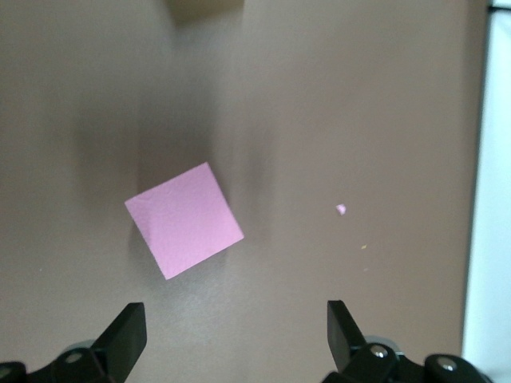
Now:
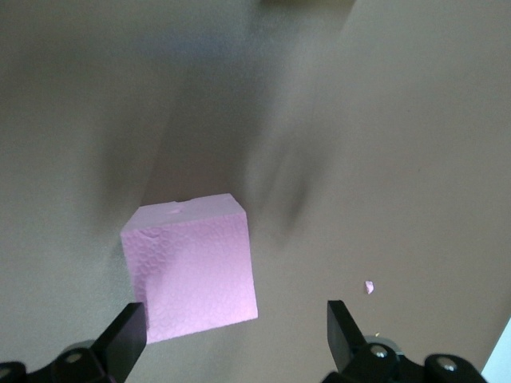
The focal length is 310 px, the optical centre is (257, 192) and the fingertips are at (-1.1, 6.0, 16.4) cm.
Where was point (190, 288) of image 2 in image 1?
[187, 228]
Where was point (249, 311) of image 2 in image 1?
[236, 235]
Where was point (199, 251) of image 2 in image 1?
[183, 200]
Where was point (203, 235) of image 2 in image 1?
[182, 188]
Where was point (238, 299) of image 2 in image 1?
[224, 228]
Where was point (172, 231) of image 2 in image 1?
[160, 191]
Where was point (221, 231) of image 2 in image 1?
[194, 181]
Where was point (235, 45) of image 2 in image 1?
[168, 61]
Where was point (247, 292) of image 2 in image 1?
[230, 221]
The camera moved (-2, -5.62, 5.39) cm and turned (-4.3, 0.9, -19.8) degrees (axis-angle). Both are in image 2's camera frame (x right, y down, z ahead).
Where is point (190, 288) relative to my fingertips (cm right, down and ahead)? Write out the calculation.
Match in image 1: (187, 228)
Lens distortion: small
With the camera's turn undone = (187, 228) rotated by (4.3, -0.9, 19.8) degrees = (178, 178)
Shift in y = 178 - 288 = -110 px
Pixels from centre = 178 - 192 = -14 px
Depth = (focal length * move down - pixels from centre * move ahead) / shift = (310 * (-5.62) - (-14) * 5.39) / (-110) = (-1742.2 - (-75.46)) / (-110) = -1666.74 / (-110) = 15.2 cm
Right of the camera = (x - centre x) * depth / focal length = (190 - 257) * 15.2 / 310 = -3.3 cm
Down from the camera = (y - centre y) * depth / focal length = (288 - 192) * 15.2 / 310 = 4.7 cm
Offset = (right, down, depth) - fingertips = (-3.3, 4.7, 15.2) - (-1.1, 6.0, 16.4) = (-2.2, -1.3, -1.2) cm
Is that point where the fingertips would close? maybe
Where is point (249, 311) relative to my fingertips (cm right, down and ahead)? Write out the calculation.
Match in image 1: (236, 235)
Lens distortion: small
With the camera's turn undone = (236, 235) rotated by (4.3, -0.9, 19.8) degrees = (222, 202)
Shift in y = 202 - 311 = -109 px
Pixels from centre = 202 - 192 = 10 px
Depth = (focal length * move down - pixels from centre * move ahead) / shift = (310 * (-5.62) - 10 * 5.39) / (-109) = (-1742.2 - 53.9) / (-109) = -1796.1 / (-109) = 16.5 cm
Right of the camera = (x - centre x) * depth / focal length = (249 - 257) * 16.5 / 310 = -0.4 cm
Down from the camera = (y - centre y) * depth / focal length = (311 - 192) * 16.5 / 310 = 6.3 cm
Offset = (right, down, depth) - fingertips = (-0.4, 6.3, 16.5) - (-1.1, 6.0, 16.4) = (0.7, 0.3, 0.1) cm
Is that point where the fingertips would close? yes
